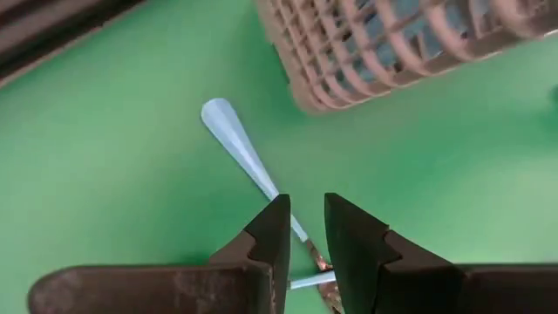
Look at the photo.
Prompt: At what distance from the camera does the point at (201,126) appear?
a) 15 cm
b) 23 cm
Response: a

Prompt: Which lies at the greater depth: the point at (295,166) or the point at (69,123)?
a) the point at (69,123)
b) the point at (295,166)
Response: b

Prompt: Need depth of the point at (378,154) from the camera.
a) 71 cm
b) 138 cm
c) 19 cm
d) 37 cm
Response: c

Prompt: distance camera the point at (242,129)
a) 40 cm
b) 10 cm
c) 16 cm
d) 25 cm
Response: c

Prompt: how far apart the point at (69,123) and the point at (242,129)
a) 5 cm
b) 8 cm
Response: b

Prompt: What's the distance from my viewpoint to the point at (374,278)?
a) 6 cm
b) 9 cm
Response: a

